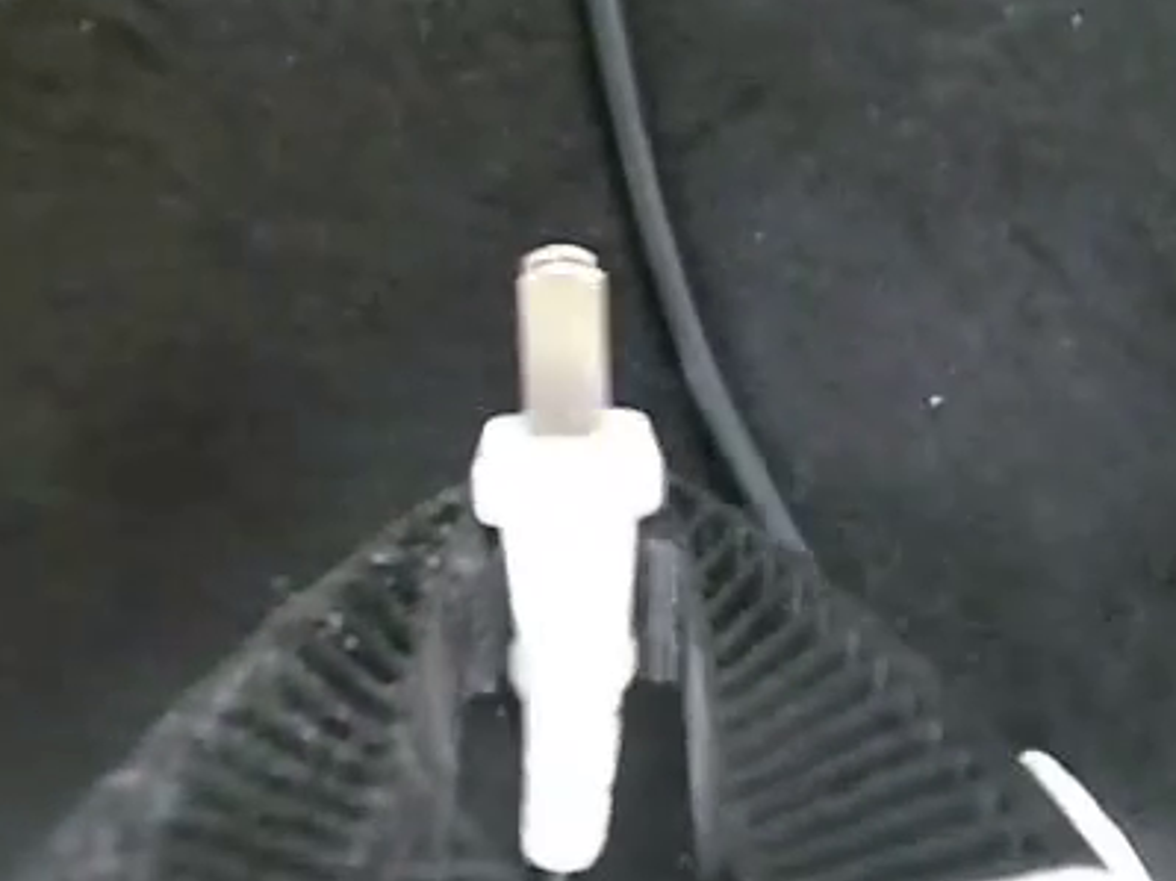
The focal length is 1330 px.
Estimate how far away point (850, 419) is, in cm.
12.5
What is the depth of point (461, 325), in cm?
12.1
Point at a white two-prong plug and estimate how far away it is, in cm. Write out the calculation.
Pixel: (561, 632)
Edges: (568, 246), (568, 873)
Size in pixels = 873 - 246 = 627 px
Real size ≈ 5.5 cm
Depth = focal length · real size / size in pixels = 1330 · 5.5 / 627 = 11.7 cm
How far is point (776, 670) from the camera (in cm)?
9.9
